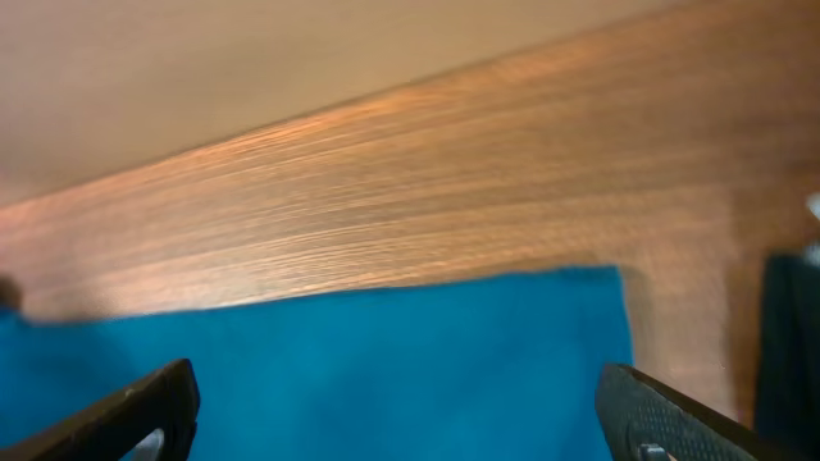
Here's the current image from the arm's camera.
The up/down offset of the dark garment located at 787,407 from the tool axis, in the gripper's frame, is 8cm down.
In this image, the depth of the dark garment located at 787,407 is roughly 19cm.
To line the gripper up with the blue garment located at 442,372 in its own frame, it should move 2cm to the right and 11cm down.
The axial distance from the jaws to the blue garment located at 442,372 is 12cm.
